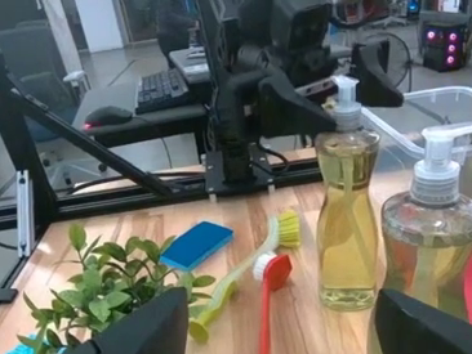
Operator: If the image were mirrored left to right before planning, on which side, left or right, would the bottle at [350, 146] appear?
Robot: left
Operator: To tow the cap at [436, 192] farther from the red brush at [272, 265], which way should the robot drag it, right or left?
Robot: right
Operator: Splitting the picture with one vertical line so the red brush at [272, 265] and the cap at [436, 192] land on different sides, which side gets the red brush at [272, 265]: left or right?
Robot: left
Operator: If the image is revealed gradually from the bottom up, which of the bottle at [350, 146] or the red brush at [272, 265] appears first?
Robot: the red brush
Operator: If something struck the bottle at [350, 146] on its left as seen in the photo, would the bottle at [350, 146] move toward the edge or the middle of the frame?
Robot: the edge
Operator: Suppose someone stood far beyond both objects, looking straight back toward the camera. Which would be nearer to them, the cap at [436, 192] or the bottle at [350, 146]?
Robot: the bottle
